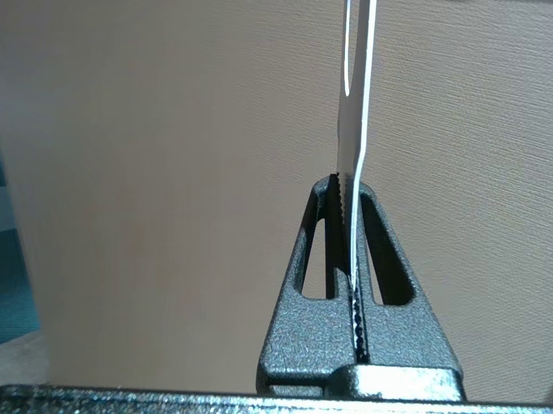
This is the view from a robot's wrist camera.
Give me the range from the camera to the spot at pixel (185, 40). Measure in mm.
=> 276 mm.
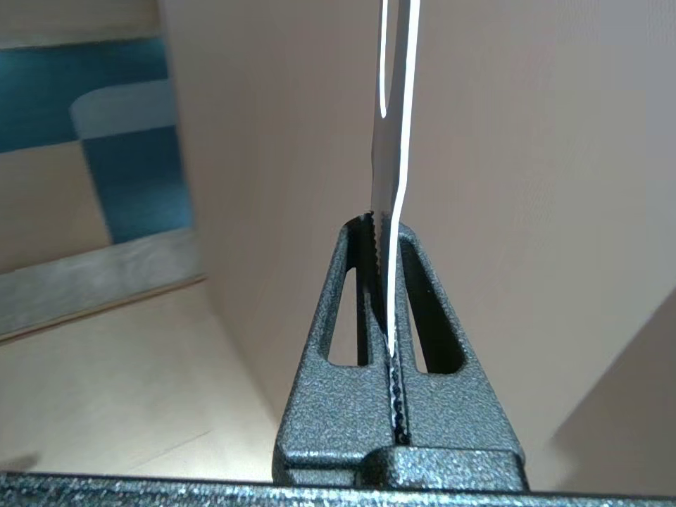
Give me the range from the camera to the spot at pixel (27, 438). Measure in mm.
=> 969 mm.
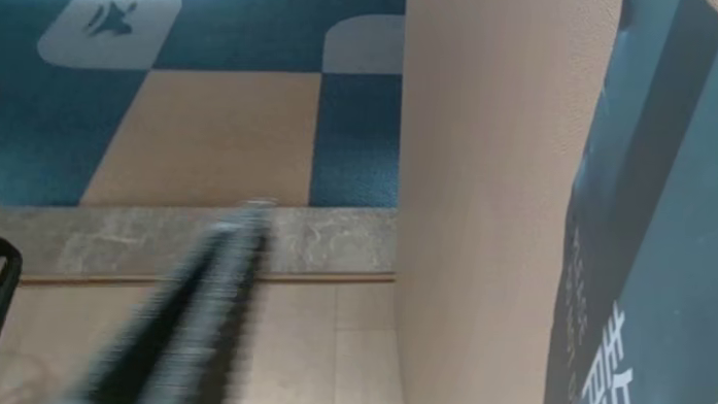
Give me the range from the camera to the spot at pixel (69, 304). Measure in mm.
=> 1417 mm.
